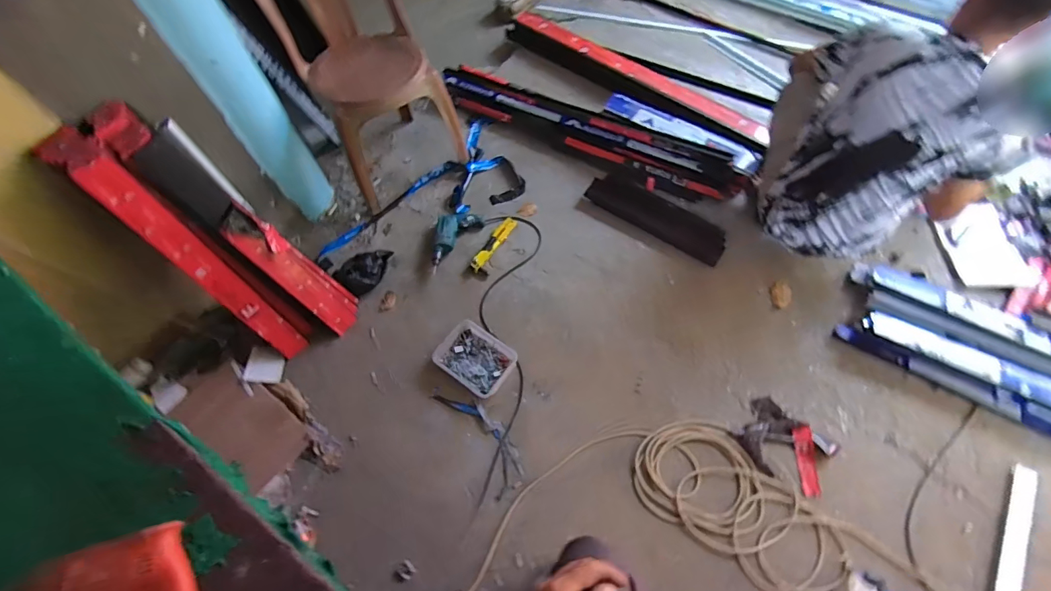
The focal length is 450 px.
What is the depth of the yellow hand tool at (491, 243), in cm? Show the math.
Edge pixels: (511, 219), (472, 271)
True span parallel to the image plane ≈ 23.0 cm
Span in the image = √((511 − 472)² + (271 − 219)²) = 65 px
Distance from the camera = focal length × true span ÷ span in the image = 450 × 23.0 ÷ 65 = 159.2 cm
